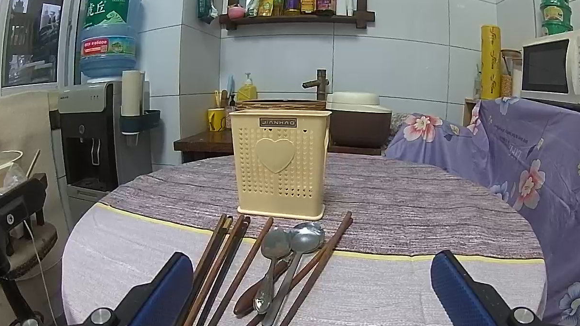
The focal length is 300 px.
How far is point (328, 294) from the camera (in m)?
0.27
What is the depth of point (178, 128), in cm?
114.0
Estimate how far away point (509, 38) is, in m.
1.13
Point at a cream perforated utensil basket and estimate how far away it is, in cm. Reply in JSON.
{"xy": [279, 148], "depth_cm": 41.1}
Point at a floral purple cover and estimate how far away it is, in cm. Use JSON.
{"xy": [560, 163], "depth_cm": 58.2}
